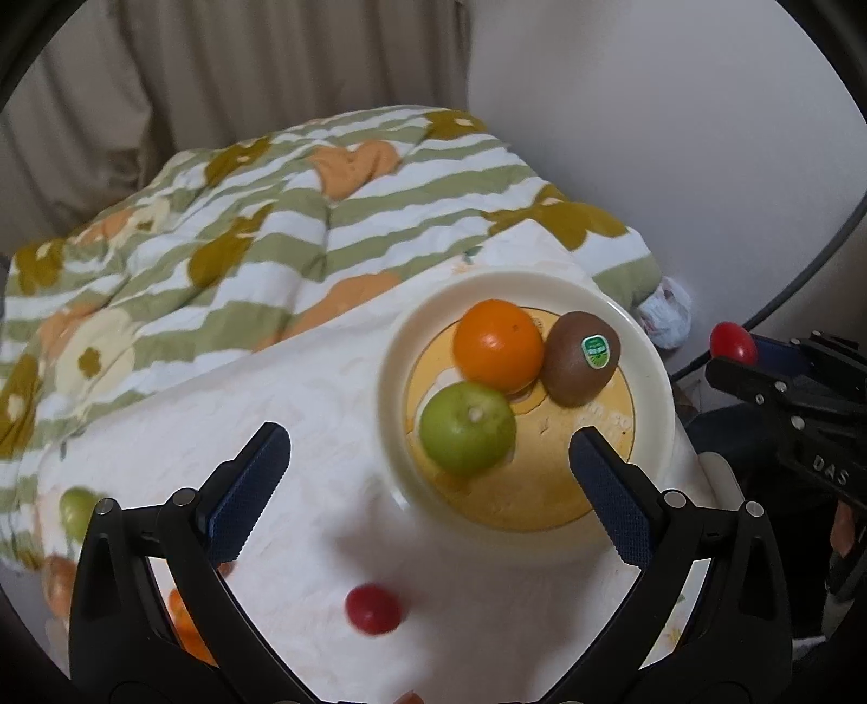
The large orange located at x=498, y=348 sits 18.3 cm from the camera.
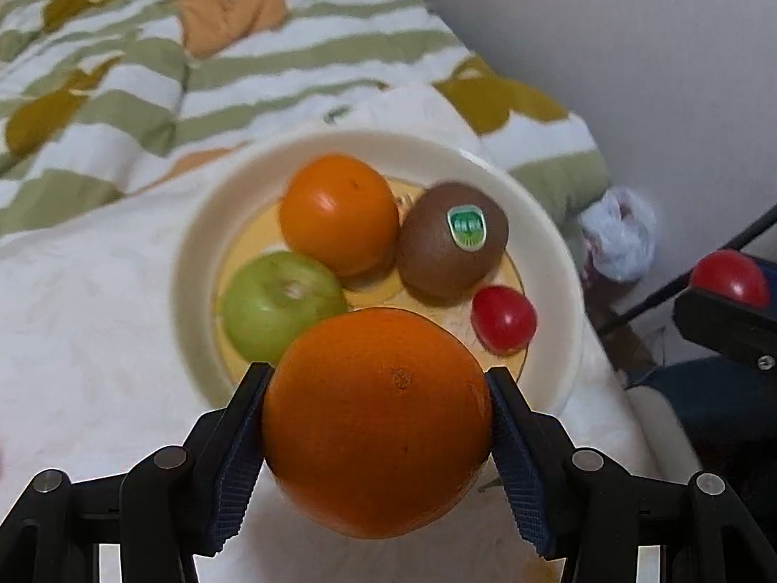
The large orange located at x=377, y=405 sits 8.5 cm from the camera.
